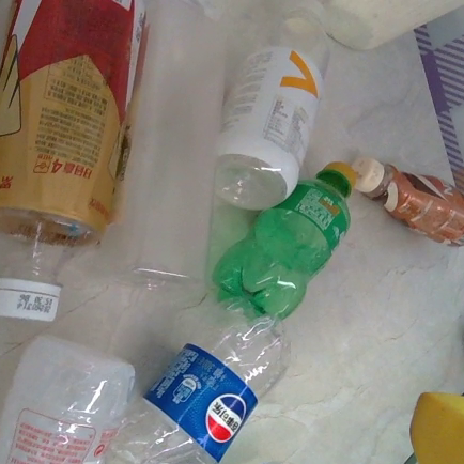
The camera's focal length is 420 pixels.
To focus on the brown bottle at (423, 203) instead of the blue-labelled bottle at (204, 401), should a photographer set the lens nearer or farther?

Farther.

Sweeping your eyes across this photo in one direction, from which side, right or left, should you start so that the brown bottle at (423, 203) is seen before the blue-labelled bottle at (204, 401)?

Right.

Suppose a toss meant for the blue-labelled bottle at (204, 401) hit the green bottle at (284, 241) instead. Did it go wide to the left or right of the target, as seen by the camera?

Right.

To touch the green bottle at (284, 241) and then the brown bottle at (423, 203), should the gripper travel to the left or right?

Right.

